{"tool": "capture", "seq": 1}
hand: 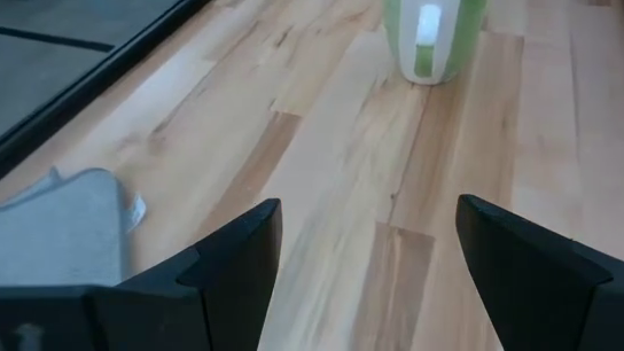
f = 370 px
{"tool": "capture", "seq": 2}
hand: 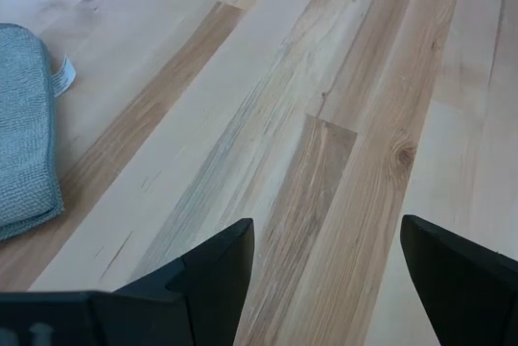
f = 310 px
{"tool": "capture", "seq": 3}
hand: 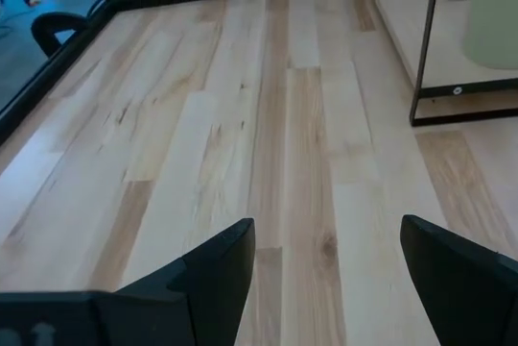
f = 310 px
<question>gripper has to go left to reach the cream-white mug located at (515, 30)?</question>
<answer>No.</answer>
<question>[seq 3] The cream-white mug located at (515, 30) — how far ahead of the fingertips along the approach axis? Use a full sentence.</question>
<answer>The approach depth from the fingertips to the cream-white mug located at (515, 30) is about 19.7 centimetres.</answer>
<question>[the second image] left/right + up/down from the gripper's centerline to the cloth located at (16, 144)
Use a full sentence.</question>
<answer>Depth aside, aligning with the cloth located at (16, 144) needs a move of 17.9 centimetres left and 1.0 centimetres up.</answer>
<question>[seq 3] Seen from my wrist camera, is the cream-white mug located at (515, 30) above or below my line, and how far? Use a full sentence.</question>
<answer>In the end effector frame, the vertical misalignment between the approach axis and the cream-white mug located at (515, 30) is 8.3 centimetres up.</answer>
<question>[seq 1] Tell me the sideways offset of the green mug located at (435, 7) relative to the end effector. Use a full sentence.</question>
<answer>The off-center distance of the green mug located at (435, 7) from the gripper centerline is 6.5 centimetres right.</answer>
